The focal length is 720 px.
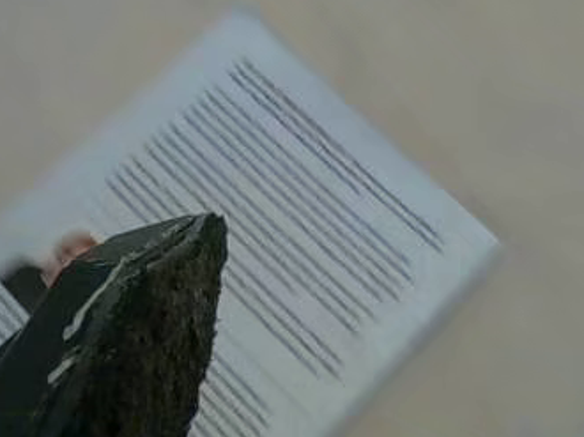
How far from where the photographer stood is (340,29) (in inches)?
12.53

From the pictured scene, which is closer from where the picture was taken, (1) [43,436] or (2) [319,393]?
(1) [43,436]

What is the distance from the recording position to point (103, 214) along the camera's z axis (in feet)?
0.921

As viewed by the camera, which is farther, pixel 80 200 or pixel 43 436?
pixel 80 200

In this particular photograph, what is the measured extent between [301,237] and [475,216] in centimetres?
6.4

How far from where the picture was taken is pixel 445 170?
10.84 inches

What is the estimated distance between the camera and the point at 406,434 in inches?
9.33

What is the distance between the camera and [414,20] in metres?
0.312

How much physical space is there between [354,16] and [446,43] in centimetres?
4.5

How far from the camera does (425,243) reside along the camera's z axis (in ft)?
0.858

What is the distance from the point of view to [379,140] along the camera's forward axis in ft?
0.925

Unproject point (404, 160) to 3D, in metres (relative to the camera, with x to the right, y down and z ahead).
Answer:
(0.043, -0.022, 0.277)

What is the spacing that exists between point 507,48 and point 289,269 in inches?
5.12

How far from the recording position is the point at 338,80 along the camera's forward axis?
1.000 ft

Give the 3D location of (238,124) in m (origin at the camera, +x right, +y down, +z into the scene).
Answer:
(-0.021, -0.037, 0.290)

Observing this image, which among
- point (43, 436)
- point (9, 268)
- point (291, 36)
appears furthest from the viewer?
point (291, 36)

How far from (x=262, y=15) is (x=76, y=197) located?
118 millimetres

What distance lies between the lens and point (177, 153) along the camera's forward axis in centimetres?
28.7

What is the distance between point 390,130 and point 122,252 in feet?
0.692

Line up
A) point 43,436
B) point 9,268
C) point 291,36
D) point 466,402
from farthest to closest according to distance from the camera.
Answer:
point 291,36 > point 9,268 > point 466,402 > point 43,436

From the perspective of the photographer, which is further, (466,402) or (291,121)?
(291,121)

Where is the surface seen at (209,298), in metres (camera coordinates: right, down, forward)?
(-0.011, 0.011, 0.108)
